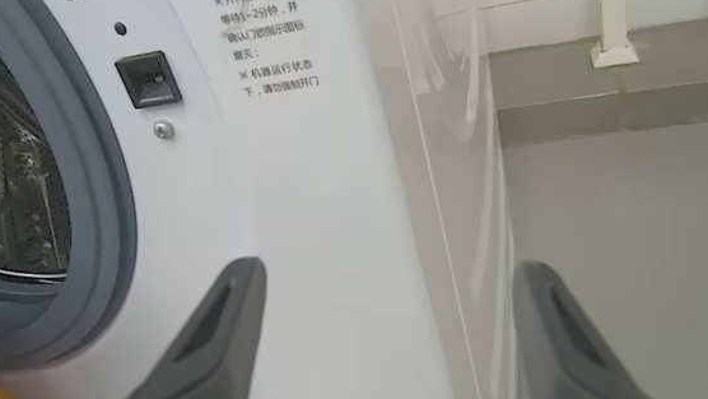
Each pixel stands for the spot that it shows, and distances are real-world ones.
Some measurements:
Please compute the straight-line distance between point (692,14) and point (155,275). Reply in plain English.
Answer: The actual distance between point (692,14) and point (155,275) is close to 0.814m.
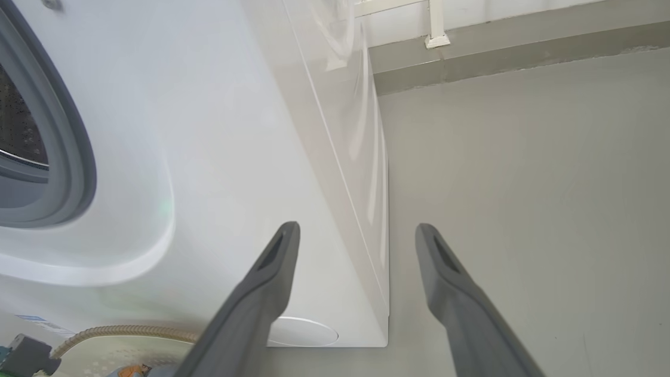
Please compute the straight-line distance between point (258,97) and point (644,205). Reply in plain English.
Answer: The actual distance between point (258,97) and point (644,205) is close to 0.519m.
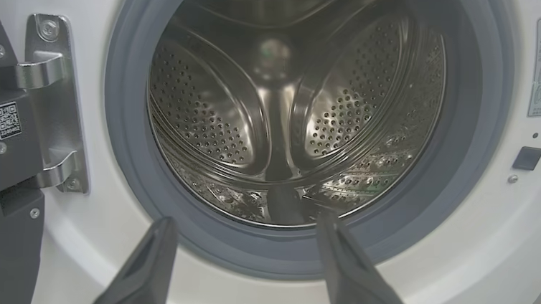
Please compute the straight-line distance between point (496,216) and point (151,13). Reply in plain English.
Answer: The actual distance between point (496,216) and point (151,13) is close to 0.343m.
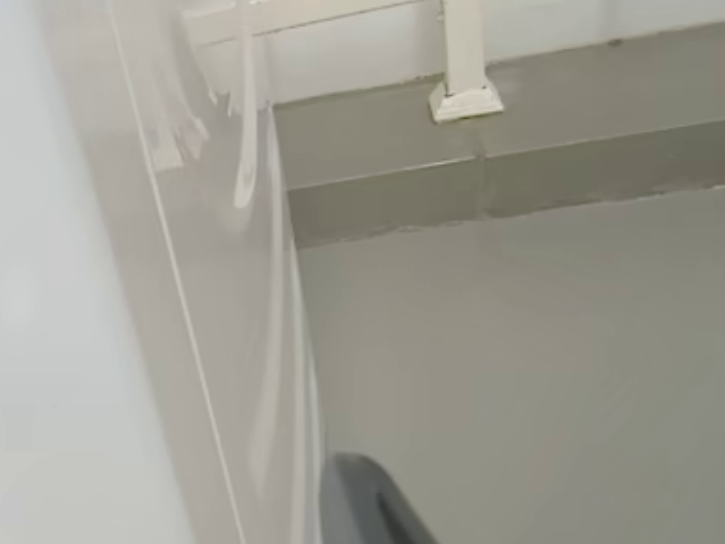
Please compute the straight-line distance between point (522,157) and point (44,12). Reply in plain English.
Answer: The actual distance between point (522,157) and point (44,12) is close to 0.684m.
